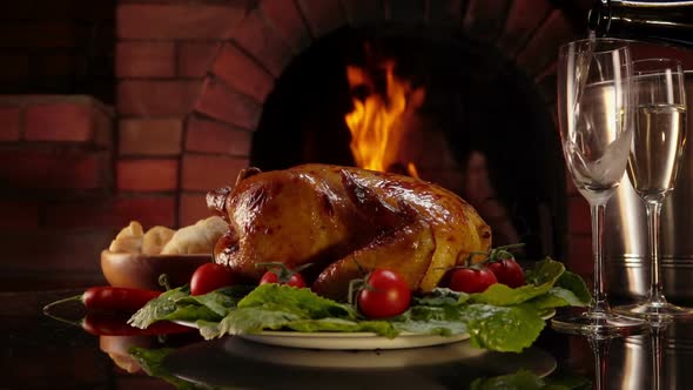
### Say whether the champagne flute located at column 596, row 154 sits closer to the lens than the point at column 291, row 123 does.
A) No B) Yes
B

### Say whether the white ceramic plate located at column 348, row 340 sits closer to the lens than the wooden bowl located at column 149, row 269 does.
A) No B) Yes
B

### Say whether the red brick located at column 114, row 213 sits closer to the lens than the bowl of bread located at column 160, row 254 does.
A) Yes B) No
B

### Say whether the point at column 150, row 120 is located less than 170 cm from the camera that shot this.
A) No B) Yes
A

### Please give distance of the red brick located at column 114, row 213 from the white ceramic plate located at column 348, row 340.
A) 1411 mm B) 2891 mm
A

